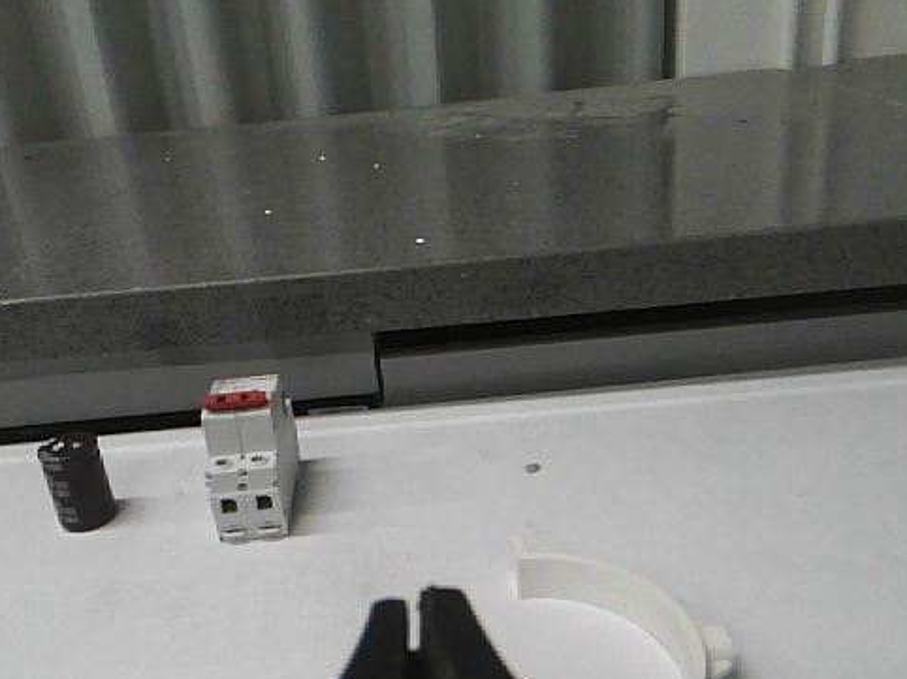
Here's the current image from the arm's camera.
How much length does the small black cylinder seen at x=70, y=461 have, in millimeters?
approx. 51 mm
